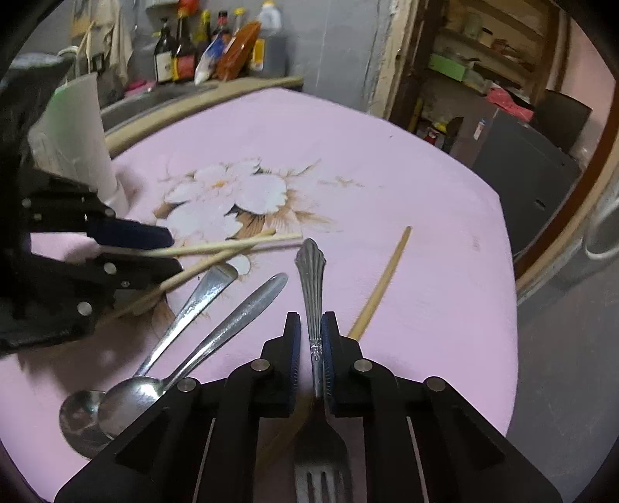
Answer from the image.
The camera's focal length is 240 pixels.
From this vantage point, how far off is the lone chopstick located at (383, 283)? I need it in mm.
148 millimeters

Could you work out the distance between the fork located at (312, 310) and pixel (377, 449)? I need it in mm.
93 millimeters

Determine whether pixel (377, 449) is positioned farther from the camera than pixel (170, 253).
No

